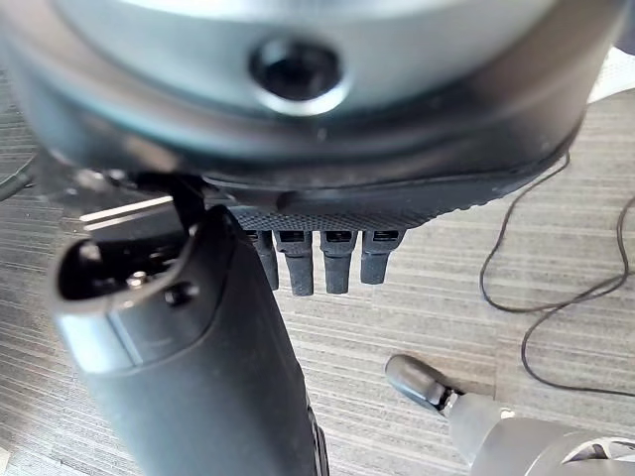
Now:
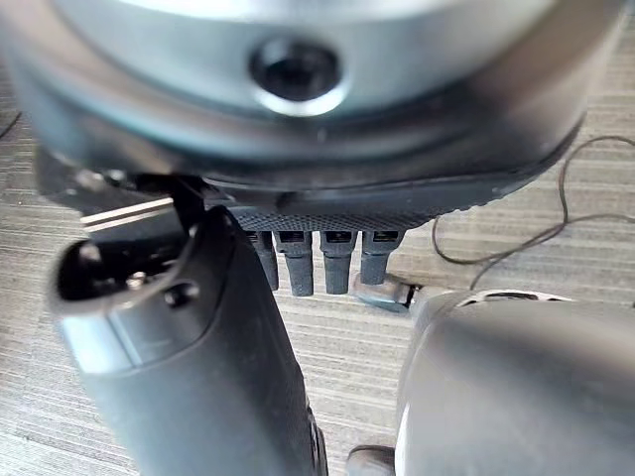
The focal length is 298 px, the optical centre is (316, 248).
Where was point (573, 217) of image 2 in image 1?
[633, 268]
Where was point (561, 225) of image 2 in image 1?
[621, 277]
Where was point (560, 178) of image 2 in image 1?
[617, 226]
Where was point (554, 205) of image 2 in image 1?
[612, 255]
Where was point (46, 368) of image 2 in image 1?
[85, 392]
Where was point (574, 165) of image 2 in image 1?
[632, 213]
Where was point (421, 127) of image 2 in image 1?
on the gripper
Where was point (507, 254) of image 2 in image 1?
[563, 305]
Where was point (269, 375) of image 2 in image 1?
on the gripper
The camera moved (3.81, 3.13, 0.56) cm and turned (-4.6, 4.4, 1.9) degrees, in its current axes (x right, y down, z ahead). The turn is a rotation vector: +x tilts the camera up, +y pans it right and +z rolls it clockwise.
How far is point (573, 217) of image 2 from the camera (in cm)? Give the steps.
In image 1: (633, 268)
Lens distortion: small
With the camera's turn undone = (633, 268) rotated by (4.6, -4.4, -1.9) degrees = (588, 234)
Disparity in y = 234 − 217 = 17 px
Pixels from centre = 234 − 248 = -14 px
Depth = (focal length × move down − pixels from centre × move ahead) ÷ disparity = (298 × 3.13 − (-14) × 0.56) ÷ 17 = (932.74 − (-7.84)) ÷ 17 = 940.58 ÷ 17 = 55.3 cm
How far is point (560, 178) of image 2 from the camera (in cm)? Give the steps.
In image 1: (617, 226)
Lens distortion: small
With the camera's turn undone = (617, 226) rotated by (4.6, -4.4, -1.9) degrees = (575, 195)
Disparity in y = 195 − 178 = 17 px
Pixels from centre = 195 − 248 = -53 px
Depth = (focal length × move down − pixels from centre × move ahead) ÷ disparity = (298 × 3.13 − (-53) × 0.56) ÷ 17 = (932.74 − (-29.68)) ÷ 17 = 962.42 ÷ 17 = 56.6 cm
